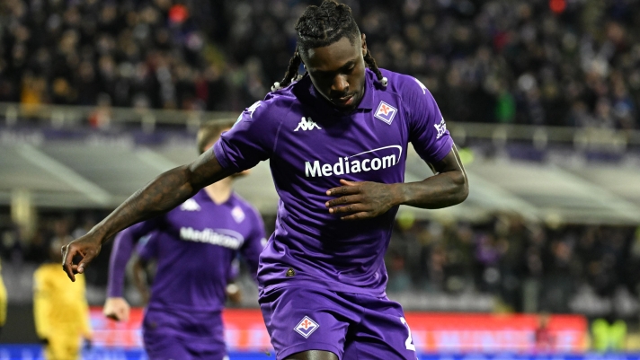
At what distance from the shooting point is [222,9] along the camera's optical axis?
46.3m

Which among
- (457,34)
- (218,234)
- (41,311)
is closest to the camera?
(218,234)

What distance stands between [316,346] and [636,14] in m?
48.6

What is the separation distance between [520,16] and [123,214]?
4435 centimetres

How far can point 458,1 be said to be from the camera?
52.9 metres

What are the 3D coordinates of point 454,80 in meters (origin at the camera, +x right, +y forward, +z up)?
(3.01, 44.19, 2.23)

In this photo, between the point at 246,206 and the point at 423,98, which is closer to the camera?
the point at 423,98

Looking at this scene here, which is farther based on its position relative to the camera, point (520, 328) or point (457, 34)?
point (457, 34)

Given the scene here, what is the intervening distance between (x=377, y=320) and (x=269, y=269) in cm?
61

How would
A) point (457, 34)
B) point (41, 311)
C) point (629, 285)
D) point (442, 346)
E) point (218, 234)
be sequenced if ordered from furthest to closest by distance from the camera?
point (457, 34) → point (629, 285) → point (442, 346) → point (41, 311) → point (218, 234)

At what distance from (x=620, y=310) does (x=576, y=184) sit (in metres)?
5.56

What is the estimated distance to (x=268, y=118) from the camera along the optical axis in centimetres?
830

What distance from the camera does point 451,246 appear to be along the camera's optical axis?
1535 inches

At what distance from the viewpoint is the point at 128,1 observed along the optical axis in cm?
4059

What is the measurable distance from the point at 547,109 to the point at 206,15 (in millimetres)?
8203

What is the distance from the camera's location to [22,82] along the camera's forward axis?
35.1 metres

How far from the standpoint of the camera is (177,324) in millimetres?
12086

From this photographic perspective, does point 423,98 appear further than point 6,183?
No

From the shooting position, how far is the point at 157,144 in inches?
1459

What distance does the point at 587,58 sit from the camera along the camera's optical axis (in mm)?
50812

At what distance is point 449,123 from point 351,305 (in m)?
34.1

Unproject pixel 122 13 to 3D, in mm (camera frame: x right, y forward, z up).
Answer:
(-3913, 39156, 3298)

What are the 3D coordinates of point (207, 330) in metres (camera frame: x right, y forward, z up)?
(-0.70, 12.18, -0.93)
